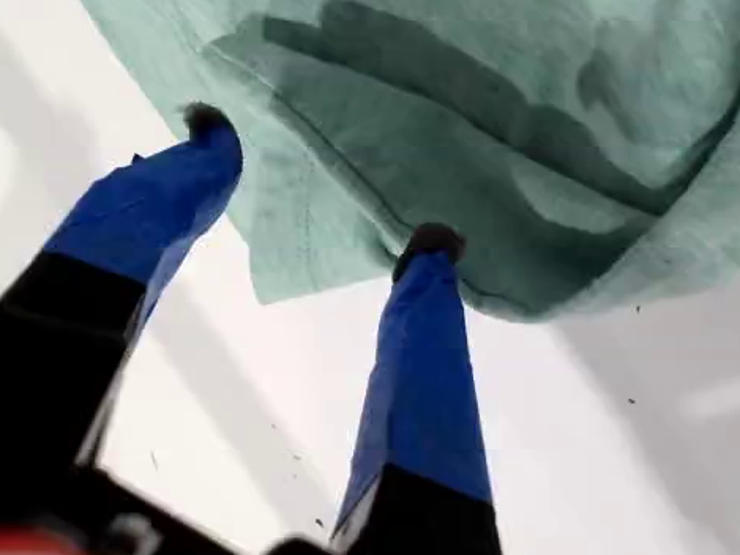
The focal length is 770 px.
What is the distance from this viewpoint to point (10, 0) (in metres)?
0.244

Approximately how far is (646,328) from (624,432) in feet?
0.109

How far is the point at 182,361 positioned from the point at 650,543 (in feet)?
0.557

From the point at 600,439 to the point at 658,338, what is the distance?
37mm

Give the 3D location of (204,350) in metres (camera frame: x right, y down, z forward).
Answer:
(-0.059, 0.026, 0.276)

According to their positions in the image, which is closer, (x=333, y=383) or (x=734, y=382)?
(x=734, y=382)

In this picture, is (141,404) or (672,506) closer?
(672,506)

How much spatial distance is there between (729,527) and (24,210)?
0.255 metres

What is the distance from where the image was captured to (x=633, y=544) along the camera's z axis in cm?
21.7

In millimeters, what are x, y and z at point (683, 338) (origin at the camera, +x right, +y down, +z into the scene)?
(74, 14, 180)

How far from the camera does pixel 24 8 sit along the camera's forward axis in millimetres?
242

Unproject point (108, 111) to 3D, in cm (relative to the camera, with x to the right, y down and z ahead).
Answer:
(-8.0, -5.1, 24.4)

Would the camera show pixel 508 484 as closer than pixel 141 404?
Yes

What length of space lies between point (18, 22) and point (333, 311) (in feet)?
0.435

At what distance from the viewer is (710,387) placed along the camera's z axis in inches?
7.18

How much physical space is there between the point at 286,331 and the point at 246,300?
0.055 ft

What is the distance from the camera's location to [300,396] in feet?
0.854

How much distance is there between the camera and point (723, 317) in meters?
0.173

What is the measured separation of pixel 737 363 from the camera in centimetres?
17.6

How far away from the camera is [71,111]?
0.253m

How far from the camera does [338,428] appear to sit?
0.258 meters
